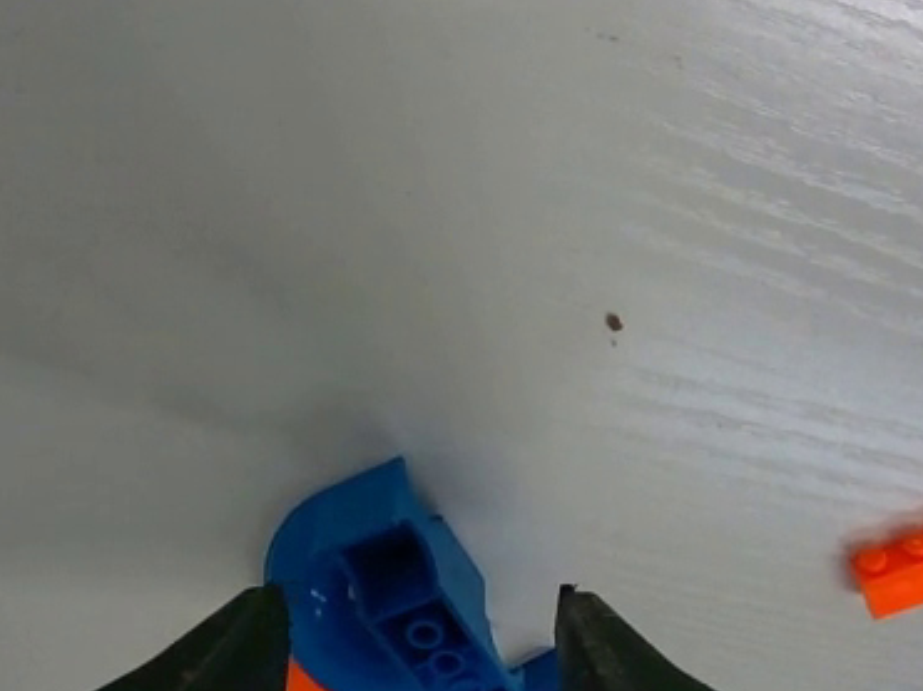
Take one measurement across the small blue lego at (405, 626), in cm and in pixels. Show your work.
Real span ≈ 3.6 cm
Opposite edges: (325, 689), (476, 571)
Apparent span = √((476 − 325)² + (689 − 571)²) = 192 px
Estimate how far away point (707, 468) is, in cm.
16.9
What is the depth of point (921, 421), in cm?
16.3
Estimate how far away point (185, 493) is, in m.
0.175
